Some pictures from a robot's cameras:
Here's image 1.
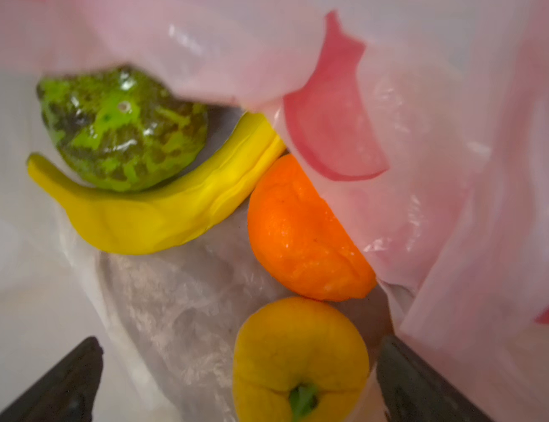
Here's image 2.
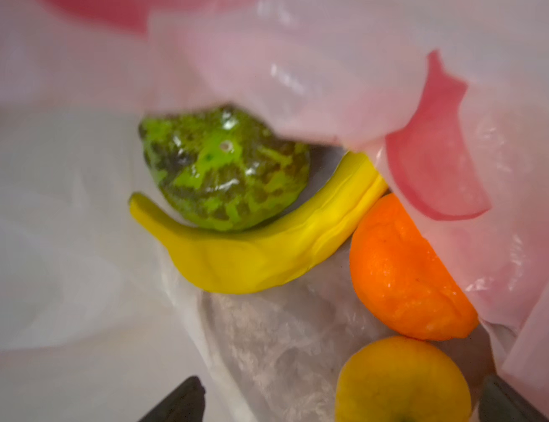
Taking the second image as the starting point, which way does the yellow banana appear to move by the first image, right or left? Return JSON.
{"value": "left"}
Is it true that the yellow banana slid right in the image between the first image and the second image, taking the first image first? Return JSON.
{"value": "yes"}
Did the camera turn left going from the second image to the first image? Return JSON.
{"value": "no"}
